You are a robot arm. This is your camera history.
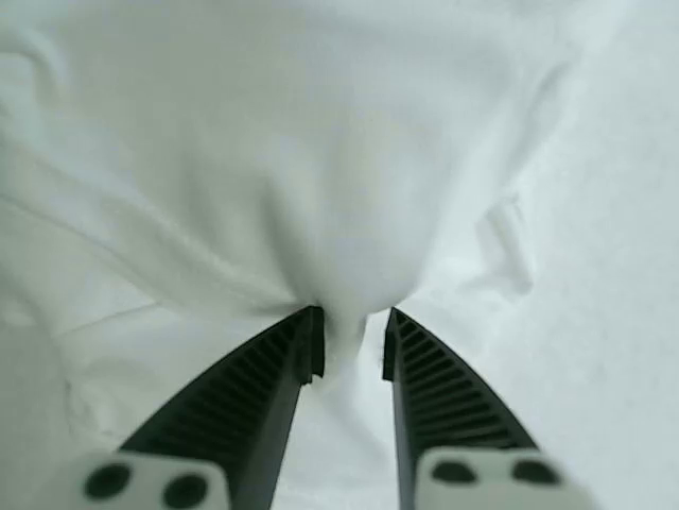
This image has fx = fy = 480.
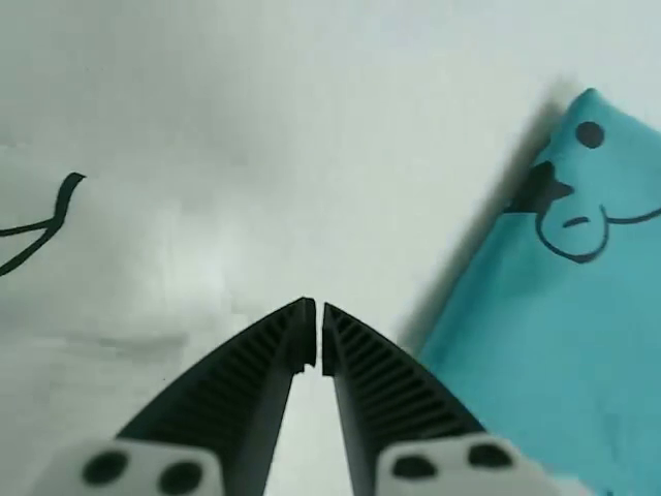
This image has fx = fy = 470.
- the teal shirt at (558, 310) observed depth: 7 in
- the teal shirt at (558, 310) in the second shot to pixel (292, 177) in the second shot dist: 5 in
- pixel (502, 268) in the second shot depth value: 7 in
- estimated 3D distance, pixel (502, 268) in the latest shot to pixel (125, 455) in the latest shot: 6 in
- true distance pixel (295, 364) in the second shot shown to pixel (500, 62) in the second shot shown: 6 in
